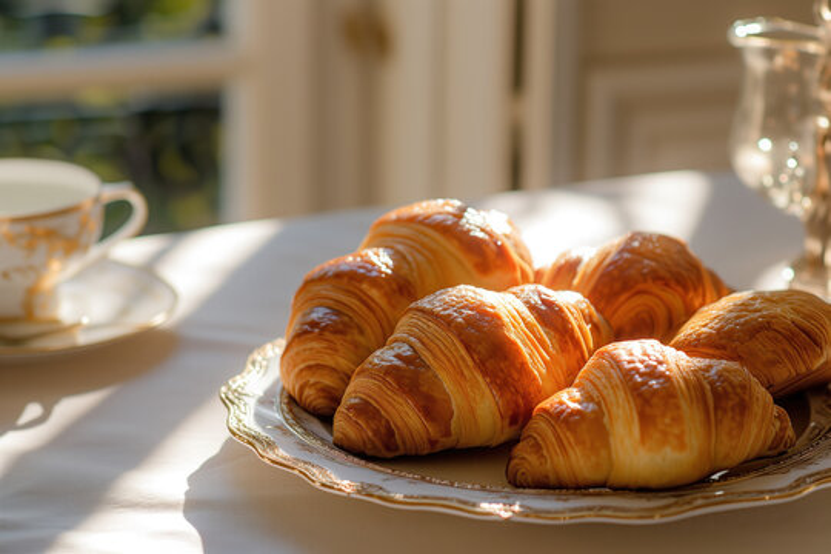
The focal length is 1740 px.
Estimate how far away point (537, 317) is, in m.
0.783
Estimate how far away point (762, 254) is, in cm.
112.2
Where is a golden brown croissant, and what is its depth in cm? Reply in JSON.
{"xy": [647, 423], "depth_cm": 72.6}
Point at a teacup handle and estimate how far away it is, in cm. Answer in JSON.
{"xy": [126, 225], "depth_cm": 100.4}
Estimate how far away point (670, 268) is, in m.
0.842
